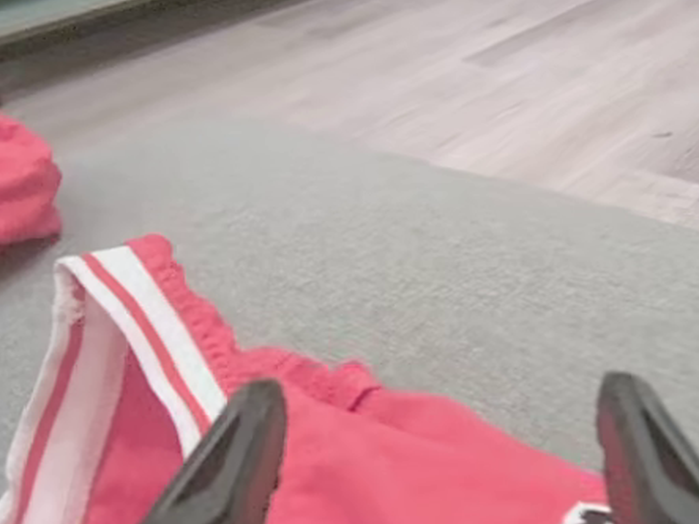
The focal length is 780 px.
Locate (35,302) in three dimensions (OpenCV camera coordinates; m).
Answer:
(-0.134, 0.018, 0.350)

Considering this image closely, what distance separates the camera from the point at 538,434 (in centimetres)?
22.7

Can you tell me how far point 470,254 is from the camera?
0.34 metres

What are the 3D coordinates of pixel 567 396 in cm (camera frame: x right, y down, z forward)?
(6.9, 4.3, 24.0)

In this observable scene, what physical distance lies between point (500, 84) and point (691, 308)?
141.4cm

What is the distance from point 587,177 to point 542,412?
1.05 metres

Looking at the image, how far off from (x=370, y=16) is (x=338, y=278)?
2.00 metres

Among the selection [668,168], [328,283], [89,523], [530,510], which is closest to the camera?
[530,510]

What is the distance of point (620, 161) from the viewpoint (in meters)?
1.26

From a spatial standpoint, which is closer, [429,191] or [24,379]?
[24,379]

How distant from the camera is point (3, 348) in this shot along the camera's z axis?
1.054 ft

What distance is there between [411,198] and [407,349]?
0.15 metres

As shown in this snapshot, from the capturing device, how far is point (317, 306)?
0.31 m

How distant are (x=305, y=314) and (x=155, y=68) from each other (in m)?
1.84

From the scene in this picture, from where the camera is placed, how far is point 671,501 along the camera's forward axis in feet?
0.26

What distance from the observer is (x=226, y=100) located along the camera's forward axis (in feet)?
5.72

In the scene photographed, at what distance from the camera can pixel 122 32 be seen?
7.726 feet

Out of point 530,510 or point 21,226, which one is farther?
point 21,226

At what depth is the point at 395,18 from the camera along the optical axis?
84.84 inches

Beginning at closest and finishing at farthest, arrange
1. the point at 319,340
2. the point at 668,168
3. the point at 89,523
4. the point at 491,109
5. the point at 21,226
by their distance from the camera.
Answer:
the point at 89,523 → the point at 319,340 → the point at 21,226 → the point at 668,168 → the point at 491,109

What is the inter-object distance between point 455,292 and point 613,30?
5.685 feet

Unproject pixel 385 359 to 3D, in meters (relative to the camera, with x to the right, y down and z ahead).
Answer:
(0.013, 0.034, 0.273)

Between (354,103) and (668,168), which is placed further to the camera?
(354,103)
